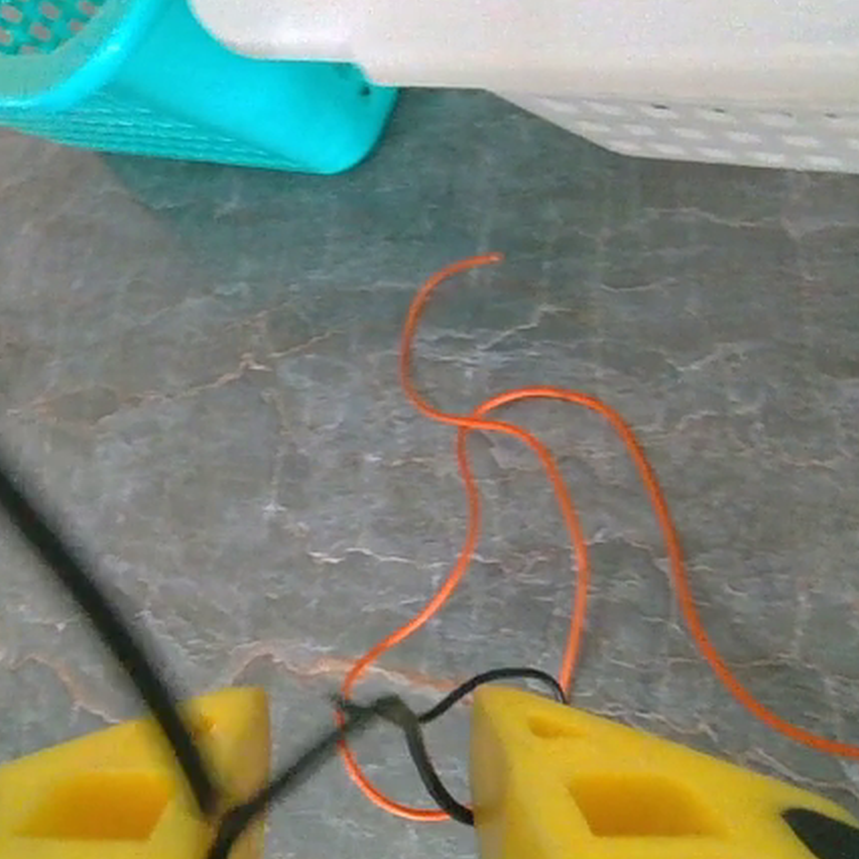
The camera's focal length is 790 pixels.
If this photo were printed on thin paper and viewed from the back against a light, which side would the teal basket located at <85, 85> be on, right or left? Right
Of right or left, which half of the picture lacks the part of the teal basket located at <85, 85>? Right
